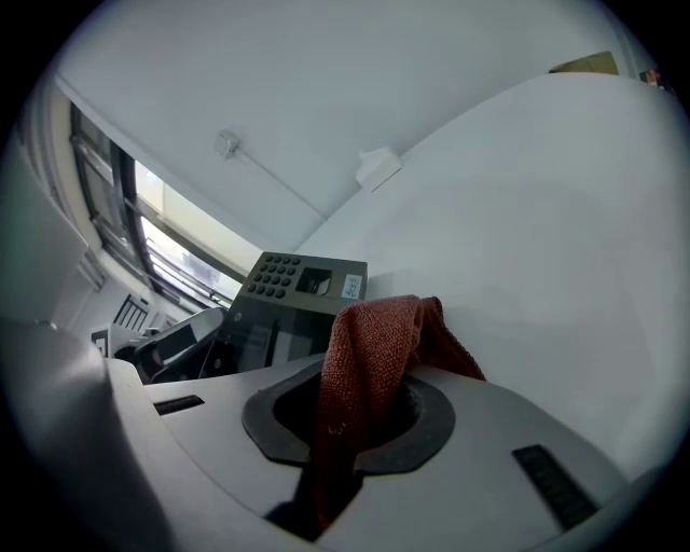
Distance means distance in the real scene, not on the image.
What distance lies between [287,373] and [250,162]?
71.3cm

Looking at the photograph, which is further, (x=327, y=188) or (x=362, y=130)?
(x=327, y=188)

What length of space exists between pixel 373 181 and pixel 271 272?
0.313m

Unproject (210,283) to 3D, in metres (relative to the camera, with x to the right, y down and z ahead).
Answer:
(-1.716, 0.092, 1.647)

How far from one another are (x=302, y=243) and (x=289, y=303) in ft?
2.176

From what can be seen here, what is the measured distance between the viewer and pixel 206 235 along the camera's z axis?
1131 mm

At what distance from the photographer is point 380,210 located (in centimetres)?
28.5

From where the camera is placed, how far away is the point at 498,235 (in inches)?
4.11

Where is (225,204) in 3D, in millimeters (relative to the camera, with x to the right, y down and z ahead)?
(-569, -326, 604)

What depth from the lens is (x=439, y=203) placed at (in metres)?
0.174

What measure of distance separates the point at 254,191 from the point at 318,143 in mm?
324

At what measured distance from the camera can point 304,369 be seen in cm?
7.9

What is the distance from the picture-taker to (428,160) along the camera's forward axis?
24.7 cm

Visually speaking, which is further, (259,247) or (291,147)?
(259,247)

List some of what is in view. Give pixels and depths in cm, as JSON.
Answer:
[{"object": "red cloth", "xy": [376, 345], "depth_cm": 7.6}]

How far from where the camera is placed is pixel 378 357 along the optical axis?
73 millimetres

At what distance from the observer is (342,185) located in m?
0.545

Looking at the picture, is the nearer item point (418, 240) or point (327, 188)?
point (418, 240)
